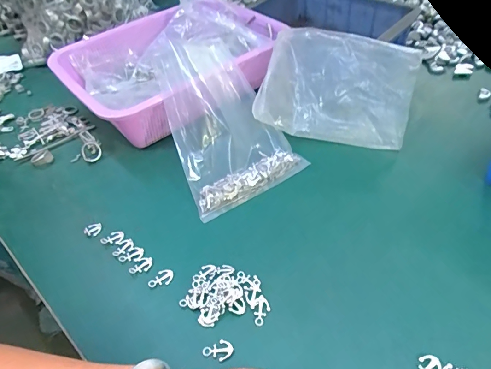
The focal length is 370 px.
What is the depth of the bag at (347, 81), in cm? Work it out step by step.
Edges: (265, 74), (410, 107)
True span: about 18.1 cm
Span in the image = sqrt((410 - 265)^2 + (107 - 74)^2) = 149 px
Depth = focal length * true span / span in the image = 370 * 18.1 / 149 = 44.9 cm
